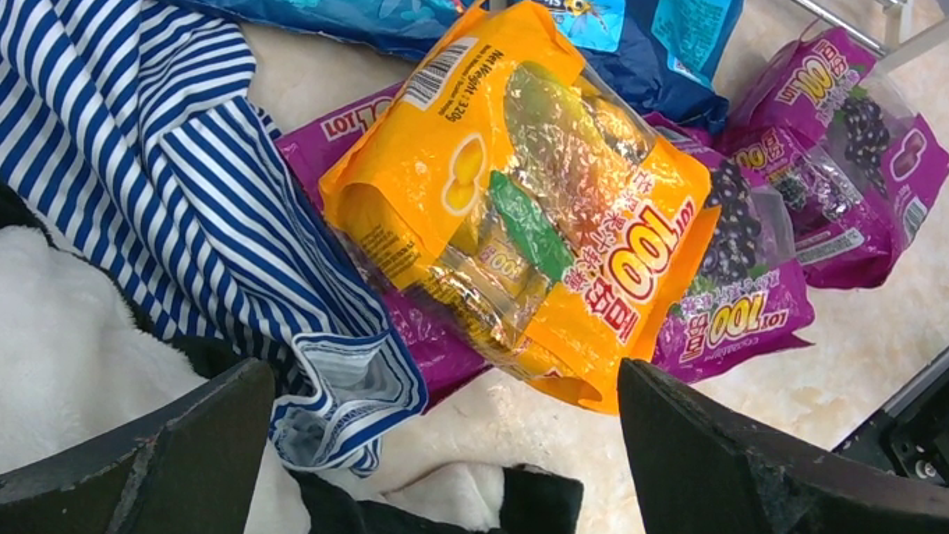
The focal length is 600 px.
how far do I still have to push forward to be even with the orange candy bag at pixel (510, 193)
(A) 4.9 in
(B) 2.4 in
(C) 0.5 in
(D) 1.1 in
A

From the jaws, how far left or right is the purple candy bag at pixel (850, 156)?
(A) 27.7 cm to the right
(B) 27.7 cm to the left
A

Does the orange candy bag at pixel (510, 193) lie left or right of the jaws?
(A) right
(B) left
A

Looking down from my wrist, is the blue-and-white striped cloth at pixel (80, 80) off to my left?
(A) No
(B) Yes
B

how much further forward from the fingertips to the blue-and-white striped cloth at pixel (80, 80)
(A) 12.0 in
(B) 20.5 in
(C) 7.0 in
C

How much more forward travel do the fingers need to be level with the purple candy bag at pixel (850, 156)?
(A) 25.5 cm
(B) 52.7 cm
A

